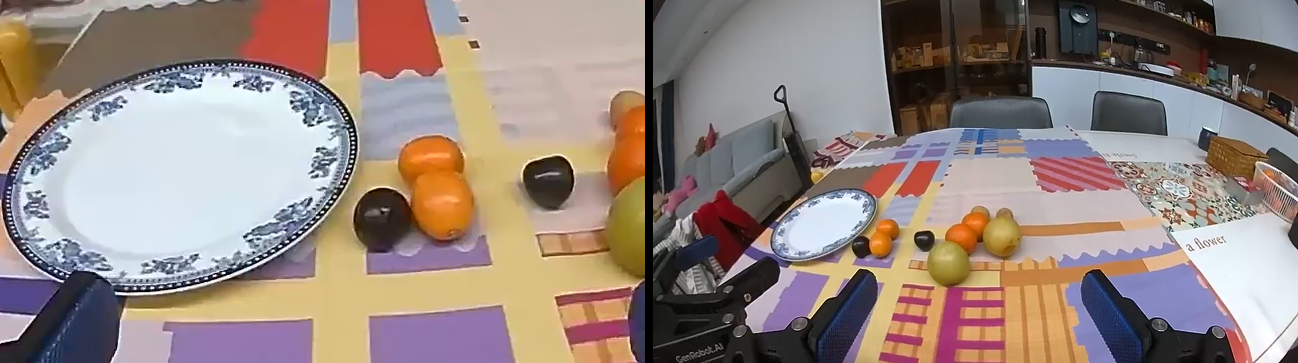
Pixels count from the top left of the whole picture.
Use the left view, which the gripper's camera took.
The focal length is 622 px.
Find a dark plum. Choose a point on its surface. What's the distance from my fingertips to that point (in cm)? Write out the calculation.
Where the fingertips would meet: pixel (372, 263), depth ≈ 13.1 cm
Dark plum: pixel (382, 219), depth ≈ 29.7 cm
Forward = object depth - fingertip depth = 29.7 - 13.1 = 16.6 cm
Right of the fingertips ≈ 0.4 cm
Down from the fingertips ≈ 2.2 cm
Total distance = sqrt(forward^2 + right^2 + down^2) = sqrt(16.6^2 + 0.4^2 + 2.2^2) = 16.7 cm
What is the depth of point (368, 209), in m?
0.30
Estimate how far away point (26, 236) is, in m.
0.29
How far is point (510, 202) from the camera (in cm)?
32.7
